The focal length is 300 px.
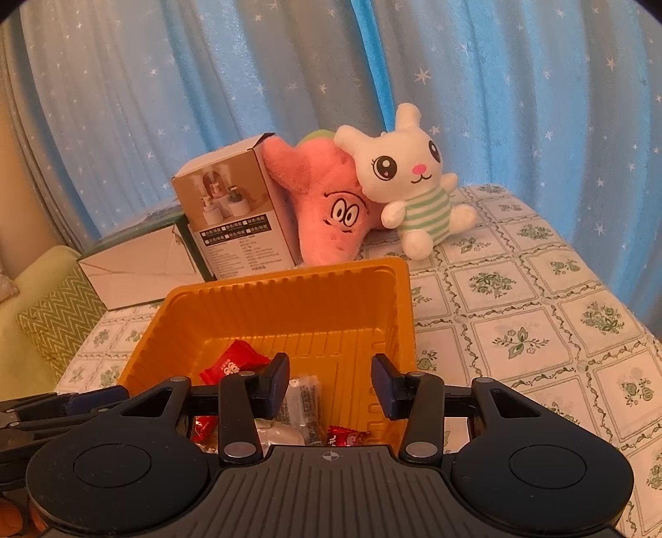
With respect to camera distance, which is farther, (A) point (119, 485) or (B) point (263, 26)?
(B) point (263, 26)

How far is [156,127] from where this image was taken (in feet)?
2.127

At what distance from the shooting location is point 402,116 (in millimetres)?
358

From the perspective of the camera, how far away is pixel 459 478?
0.152 feet

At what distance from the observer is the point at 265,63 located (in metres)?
0.512

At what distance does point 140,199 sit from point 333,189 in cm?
80.1

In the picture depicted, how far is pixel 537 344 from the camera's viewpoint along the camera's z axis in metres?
0.234

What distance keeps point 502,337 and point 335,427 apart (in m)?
0.171

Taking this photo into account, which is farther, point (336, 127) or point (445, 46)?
point (336, 127)

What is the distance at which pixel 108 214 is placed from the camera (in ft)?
3.172

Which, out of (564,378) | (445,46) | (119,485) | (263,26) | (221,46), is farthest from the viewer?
(221,46)

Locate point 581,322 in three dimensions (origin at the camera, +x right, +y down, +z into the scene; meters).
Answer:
(0.248, 0.036, 0.229)

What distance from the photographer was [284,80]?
20.88 inches

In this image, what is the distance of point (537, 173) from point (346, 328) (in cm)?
54.2

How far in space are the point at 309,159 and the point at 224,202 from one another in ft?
0.422

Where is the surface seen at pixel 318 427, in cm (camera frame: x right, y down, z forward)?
(-0.9, 11.0, 22.4)

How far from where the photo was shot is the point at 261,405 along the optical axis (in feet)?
0.292

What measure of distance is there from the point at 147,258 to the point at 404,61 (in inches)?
21.06

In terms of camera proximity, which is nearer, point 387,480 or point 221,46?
point 387,480

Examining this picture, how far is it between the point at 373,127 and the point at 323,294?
1.211ft

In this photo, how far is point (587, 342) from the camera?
0.211 meters

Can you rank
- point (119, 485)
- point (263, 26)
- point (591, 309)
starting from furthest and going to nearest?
1. point (263, 26)
2. point (591, 309)
3. point (119, 485)

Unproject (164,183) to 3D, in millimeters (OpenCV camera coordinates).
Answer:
(-478, -298, 767)
